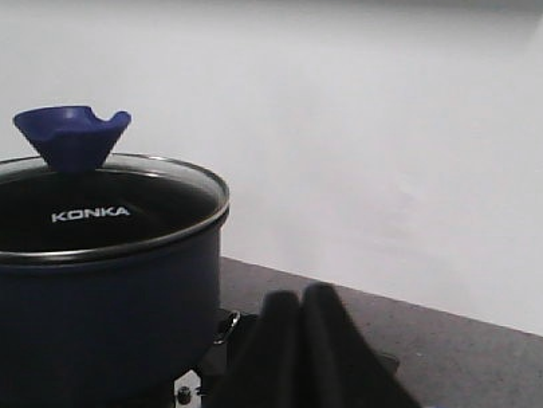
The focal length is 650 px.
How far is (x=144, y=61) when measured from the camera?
0.664 meters

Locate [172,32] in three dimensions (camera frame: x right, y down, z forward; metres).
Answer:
(-0.097, -0.167, 0.637)

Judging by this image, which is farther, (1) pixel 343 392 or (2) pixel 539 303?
(2) pixel 539 303

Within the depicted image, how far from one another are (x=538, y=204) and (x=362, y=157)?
0.495 feet

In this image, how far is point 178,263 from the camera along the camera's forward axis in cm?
34.2

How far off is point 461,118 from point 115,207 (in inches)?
11.93

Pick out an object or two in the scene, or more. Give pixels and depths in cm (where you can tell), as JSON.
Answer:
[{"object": "pot", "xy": [73, 308], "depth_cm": 31.9}, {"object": "blue knob", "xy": [73, 134], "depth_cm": 35.4}, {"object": "glass lid", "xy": [73, 204]}]

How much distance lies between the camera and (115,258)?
319 millimetres

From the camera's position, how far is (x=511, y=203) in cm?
52.4

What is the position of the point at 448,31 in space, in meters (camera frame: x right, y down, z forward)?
(0.141, -0.137, 0.509)

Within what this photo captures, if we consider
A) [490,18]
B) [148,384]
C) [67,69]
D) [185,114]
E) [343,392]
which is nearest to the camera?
[343,392]

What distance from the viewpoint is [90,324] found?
0.324 metres

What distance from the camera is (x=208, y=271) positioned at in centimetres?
37.1

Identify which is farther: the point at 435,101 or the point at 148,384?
the point at 435,101

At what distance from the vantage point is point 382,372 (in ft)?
0.279

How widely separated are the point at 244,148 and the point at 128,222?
0.307 m

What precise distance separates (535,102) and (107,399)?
366 millimetres

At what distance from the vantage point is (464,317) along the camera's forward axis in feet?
1.889
